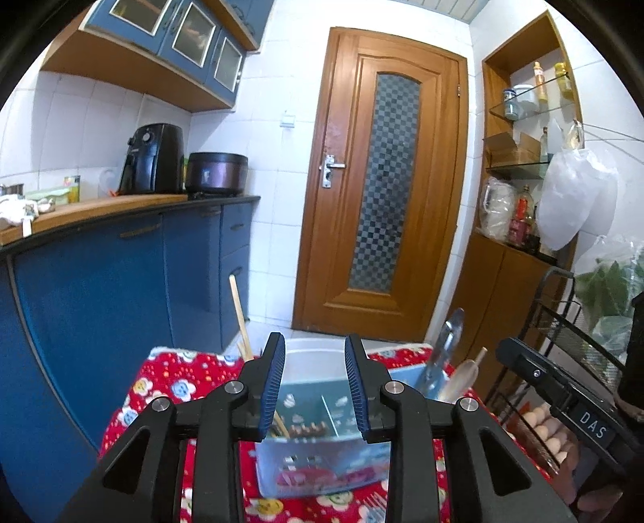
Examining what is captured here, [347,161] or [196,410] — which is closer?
[196,410]

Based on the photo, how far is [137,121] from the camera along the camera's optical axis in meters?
0.77

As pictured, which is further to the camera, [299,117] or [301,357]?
[299,117]

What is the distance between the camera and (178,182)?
819 millimetres

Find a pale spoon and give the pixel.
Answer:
(459, 382)

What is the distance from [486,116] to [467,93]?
234 millimetres

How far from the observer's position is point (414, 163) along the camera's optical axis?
3.875 feet

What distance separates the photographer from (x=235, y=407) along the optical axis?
0.235 feet

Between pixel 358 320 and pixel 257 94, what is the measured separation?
1.49 m

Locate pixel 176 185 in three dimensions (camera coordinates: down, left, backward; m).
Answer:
(-0.352, 0.546, -0.811)

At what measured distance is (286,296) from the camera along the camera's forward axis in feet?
4.93

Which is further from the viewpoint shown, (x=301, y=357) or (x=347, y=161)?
(x=347, y=161)

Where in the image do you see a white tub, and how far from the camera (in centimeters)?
[314, 350], 35.9 centimeters

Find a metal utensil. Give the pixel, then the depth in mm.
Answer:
(445, 354), 223 mm

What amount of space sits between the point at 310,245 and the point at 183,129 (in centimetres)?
107.6

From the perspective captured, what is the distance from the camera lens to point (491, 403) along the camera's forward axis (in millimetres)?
457

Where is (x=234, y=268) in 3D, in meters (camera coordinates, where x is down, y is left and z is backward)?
(-0.039, 0.420, -1.226)

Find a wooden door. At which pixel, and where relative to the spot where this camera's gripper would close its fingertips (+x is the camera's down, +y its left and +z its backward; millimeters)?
[382, 181], offset (-537, -353, -1100)

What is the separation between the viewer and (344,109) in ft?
3.63

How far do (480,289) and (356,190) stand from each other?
806 mm

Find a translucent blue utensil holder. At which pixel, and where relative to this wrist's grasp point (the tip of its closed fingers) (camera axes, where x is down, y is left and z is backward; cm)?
(322, 463), offset (11.4, -0.5, -2.6)

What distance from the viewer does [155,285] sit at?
1.993 ft
